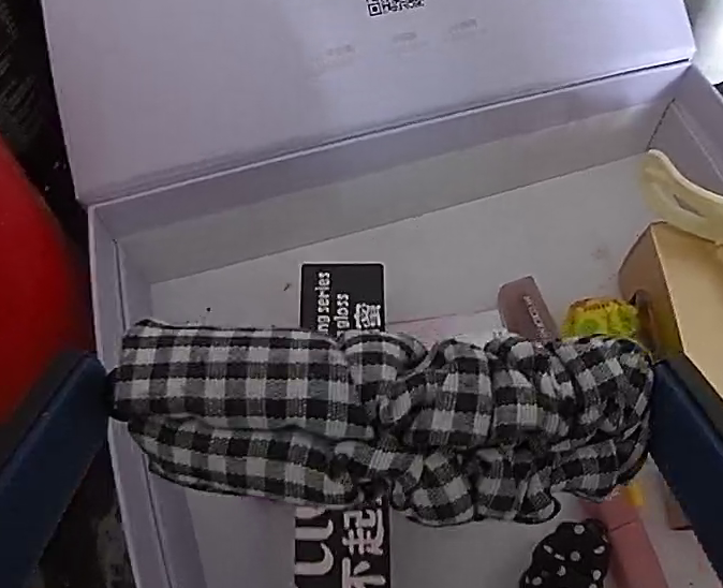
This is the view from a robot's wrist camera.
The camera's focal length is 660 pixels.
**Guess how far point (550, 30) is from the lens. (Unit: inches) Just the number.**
7.9

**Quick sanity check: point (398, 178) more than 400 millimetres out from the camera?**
No

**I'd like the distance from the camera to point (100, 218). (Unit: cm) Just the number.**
19.6

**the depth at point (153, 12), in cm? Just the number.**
18.3

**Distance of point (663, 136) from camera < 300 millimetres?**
Yes

